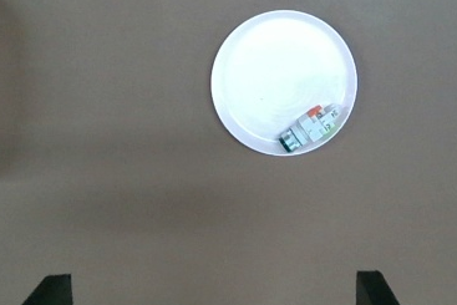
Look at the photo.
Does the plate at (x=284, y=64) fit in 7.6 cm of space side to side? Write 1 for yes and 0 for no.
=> 0
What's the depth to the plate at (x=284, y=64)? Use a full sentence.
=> The distance from the camera to the plate at (x=284, y=64) comes out to 62.0 cm.
